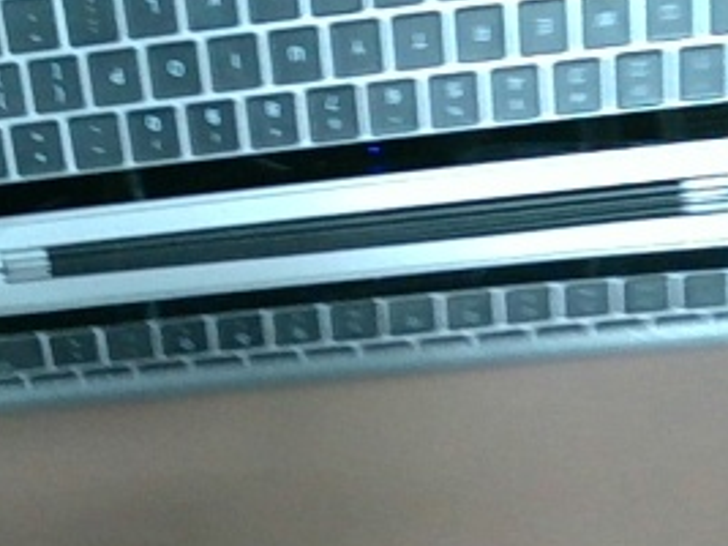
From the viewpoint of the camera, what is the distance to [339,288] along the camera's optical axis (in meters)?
0.330

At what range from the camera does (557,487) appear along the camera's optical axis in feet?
1.191

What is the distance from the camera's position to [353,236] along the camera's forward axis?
0.344 metres

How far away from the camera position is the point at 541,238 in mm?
340

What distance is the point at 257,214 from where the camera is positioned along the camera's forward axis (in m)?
0.345

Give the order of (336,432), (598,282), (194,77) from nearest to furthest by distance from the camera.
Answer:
1. (598,282)
2. (194,77)
3. (336,432)

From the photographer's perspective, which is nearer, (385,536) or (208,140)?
(208,140)

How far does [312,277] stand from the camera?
0.333 m

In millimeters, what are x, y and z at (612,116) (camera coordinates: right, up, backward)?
(76, 47, -340)

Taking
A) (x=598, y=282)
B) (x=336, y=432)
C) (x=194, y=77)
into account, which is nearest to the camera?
(x=598, y=282)

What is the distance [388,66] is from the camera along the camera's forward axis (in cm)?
33.8

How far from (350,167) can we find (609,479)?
0.453ft

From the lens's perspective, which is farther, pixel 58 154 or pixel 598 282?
pixel 58 154

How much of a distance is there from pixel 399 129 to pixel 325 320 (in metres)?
0.066

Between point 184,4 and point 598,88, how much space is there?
12.9cm

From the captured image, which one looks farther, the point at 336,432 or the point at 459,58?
the point at 336,432

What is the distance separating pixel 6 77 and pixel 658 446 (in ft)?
0.803

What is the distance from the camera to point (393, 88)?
1.108 feet

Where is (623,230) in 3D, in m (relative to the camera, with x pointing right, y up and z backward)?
(0.081, 0.012, -0.341)

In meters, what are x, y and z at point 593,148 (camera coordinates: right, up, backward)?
(0.071, 0.038, -0.342)

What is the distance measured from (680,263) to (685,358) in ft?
0.161

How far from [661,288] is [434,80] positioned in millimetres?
94

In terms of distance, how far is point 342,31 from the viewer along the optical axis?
1.100 feet
